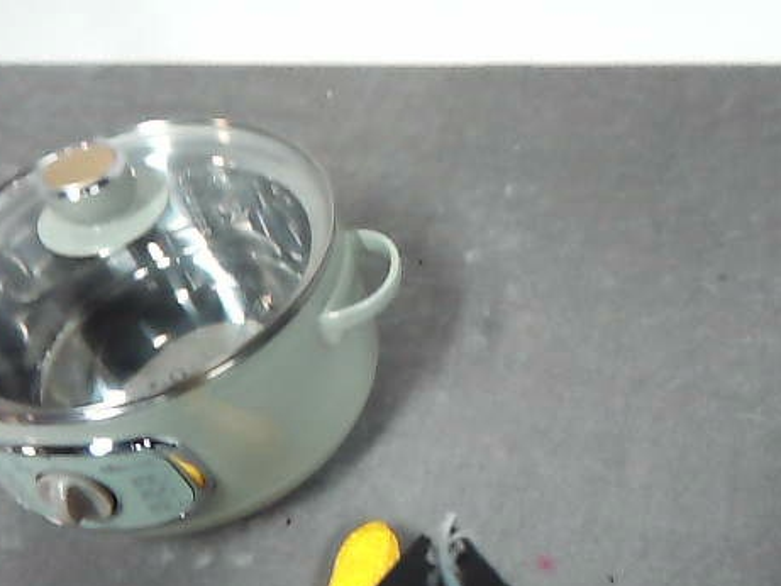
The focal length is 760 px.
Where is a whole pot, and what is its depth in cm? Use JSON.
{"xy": [143, 329], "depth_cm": 53.0}
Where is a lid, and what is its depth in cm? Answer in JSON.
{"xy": [41, 270], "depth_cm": 48.7}
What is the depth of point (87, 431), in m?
0.370
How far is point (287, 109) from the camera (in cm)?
73.4
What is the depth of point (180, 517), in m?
0.418
